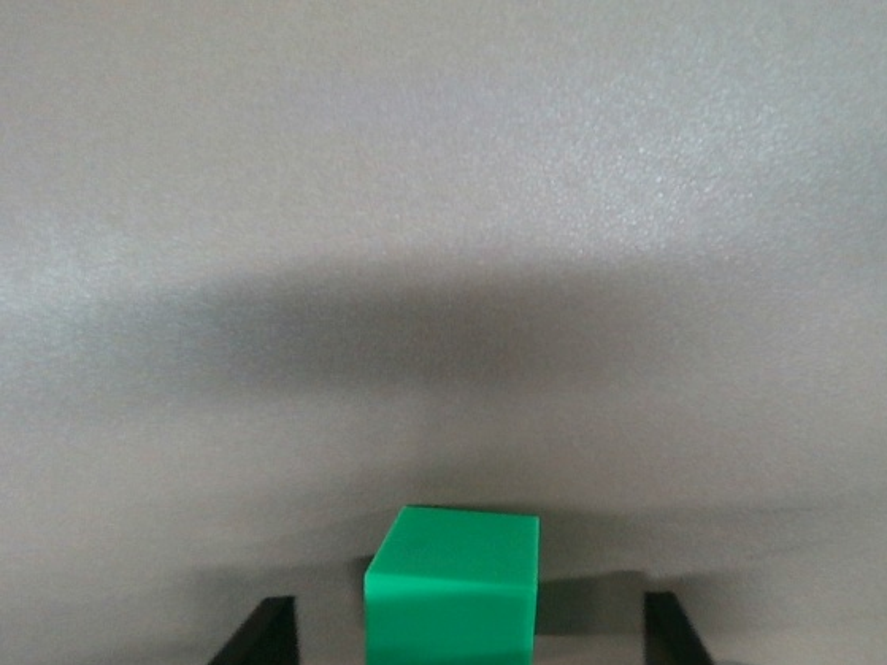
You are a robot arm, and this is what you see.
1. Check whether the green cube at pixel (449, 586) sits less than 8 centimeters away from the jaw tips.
yep
